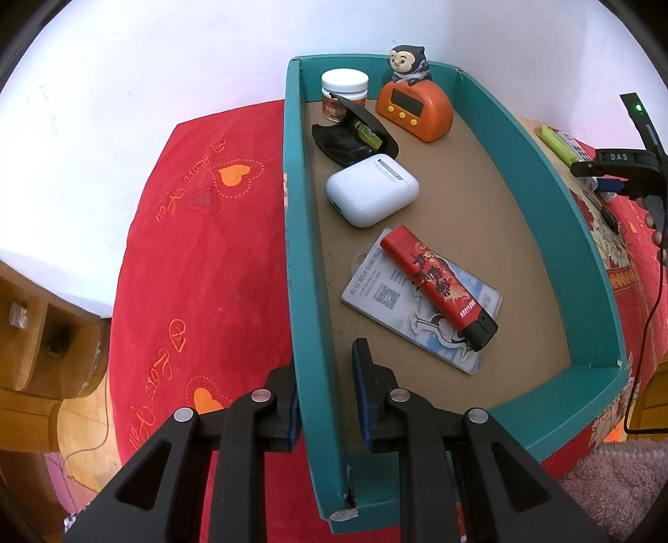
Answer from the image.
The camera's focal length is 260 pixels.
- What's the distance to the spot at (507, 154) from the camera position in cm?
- About 17.0 cm
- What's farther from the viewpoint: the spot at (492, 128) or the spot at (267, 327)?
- The spot at (492, 128)
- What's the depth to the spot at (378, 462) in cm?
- About 10.3 cm
